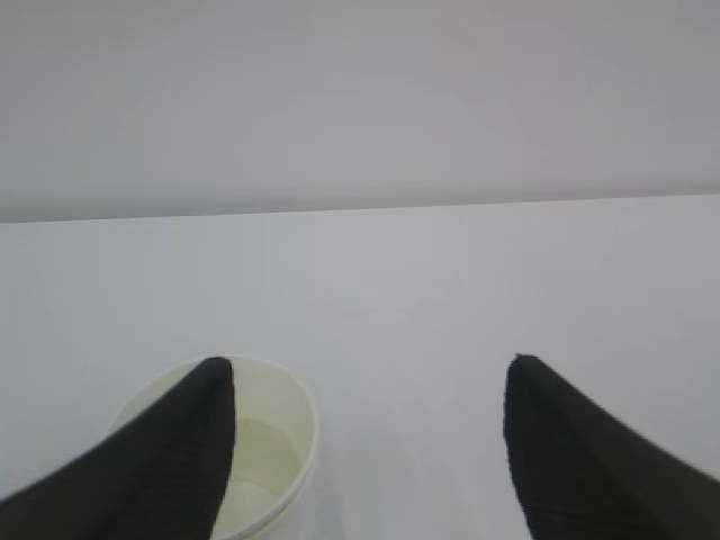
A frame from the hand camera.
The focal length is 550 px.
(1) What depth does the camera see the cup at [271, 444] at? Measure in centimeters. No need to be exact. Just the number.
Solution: 22
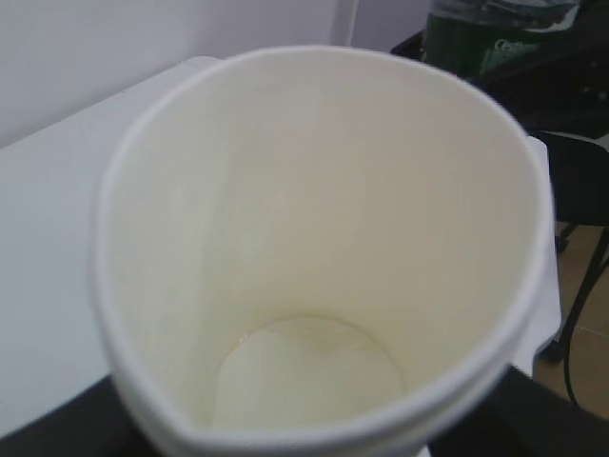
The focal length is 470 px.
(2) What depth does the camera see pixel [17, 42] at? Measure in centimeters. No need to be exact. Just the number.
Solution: 51
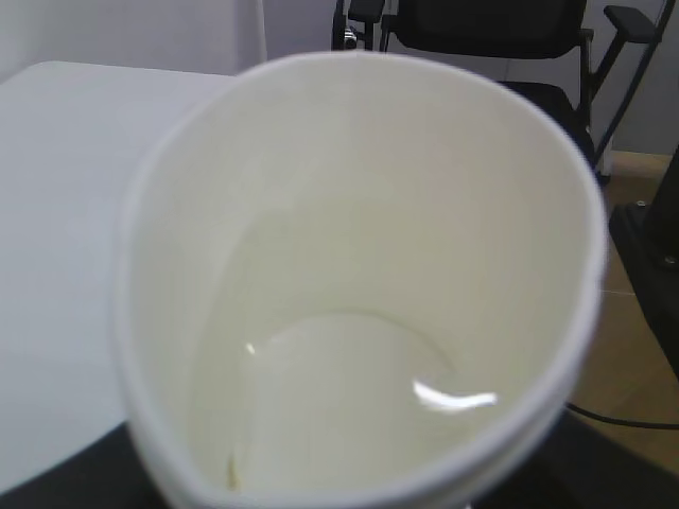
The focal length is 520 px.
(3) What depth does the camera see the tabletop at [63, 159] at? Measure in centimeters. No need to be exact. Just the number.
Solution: 52
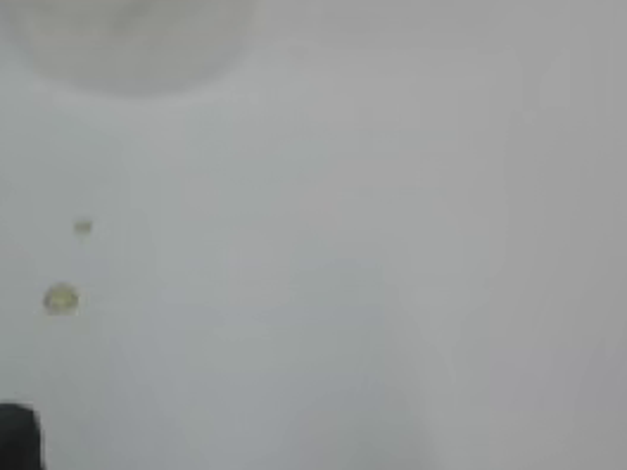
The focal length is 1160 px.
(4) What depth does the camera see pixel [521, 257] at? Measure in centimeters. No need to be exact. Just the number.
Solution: 23
